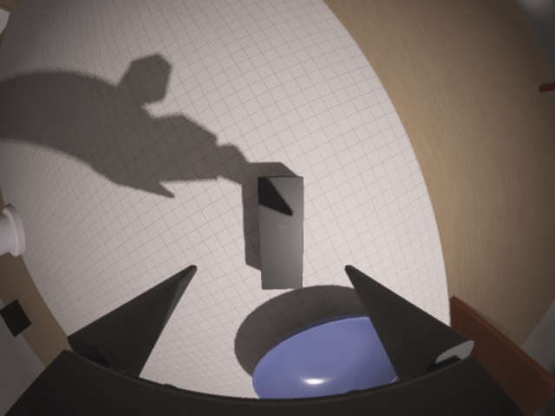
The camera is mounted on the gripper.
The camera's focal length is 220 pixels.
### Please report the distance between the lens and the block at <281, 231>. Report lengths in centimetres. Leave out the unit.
16.4

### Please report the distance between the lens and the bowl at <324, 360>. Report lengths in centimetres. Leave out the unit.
22.5

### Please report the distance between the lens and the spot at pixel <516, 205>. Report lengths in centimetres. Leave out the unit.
106.8

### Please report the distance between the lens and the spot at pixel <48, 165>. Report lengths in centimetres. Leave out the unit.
17.7

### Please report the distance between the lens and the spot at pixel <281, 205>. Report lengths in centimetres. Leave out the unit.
16.1

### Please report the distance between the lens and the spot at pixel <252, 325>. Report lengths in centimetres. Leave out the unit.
21.6

